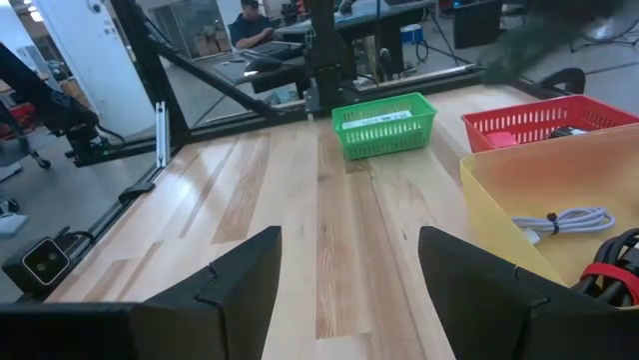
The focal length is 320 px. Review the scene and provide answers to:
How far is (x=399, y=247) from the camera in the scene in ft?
1.063

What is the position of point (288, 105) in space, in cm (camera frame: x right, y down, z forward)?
(-8.4, -19.6, 83.1)

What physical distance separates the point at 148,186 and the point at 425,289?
1.685 feet

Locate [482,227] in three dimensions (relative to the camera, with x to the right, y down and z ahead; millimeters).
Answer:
(148, 41, 294)

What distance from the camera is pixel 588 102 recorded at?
1.276 feet

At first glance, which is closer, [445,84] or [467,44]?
[445,84]

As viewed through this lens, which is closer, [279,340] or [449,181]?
[279,340]

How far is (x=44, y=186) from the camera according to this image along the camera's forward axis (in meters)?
2.901

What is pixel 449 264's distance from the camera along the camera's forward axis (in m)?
0.085

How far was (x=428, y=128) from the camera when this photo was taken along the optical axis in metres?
0.477

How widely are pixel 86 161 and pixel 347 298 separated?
78.9 cm

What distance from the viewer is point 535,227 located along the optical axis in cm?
28.5

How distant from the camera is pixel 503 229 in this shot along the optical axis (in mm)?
246

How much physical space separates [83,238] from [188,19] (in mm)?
4013

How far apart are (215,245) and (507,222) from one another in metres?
0.313

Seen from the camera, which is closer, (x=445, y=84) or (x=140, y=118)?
(x=445, y=84)

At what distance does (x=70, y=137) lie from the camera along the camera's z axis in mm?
759

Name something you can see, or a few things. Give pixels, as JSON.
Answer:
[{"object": "white cable", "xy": [561, 222]}]
